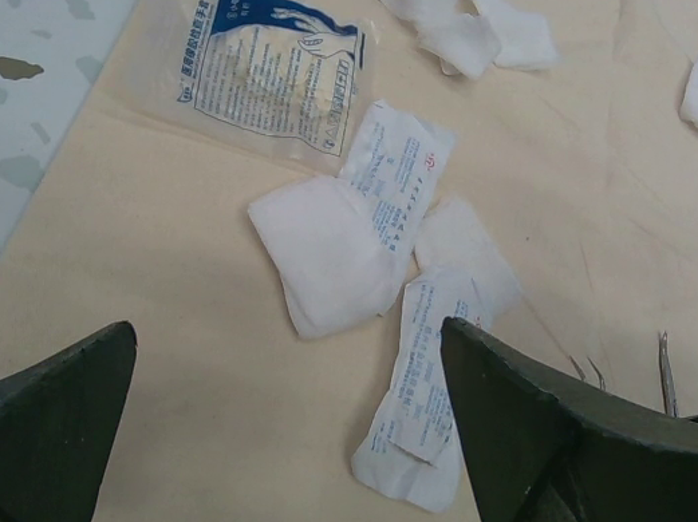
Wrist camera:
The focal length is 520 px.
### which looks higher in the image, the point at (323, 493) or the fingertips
the fingertips

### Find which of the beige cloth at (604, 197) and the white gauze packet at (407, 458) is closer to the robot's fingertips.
white gauze packet

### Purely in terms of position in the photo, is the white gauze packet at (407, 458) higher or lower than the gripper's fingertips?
lower

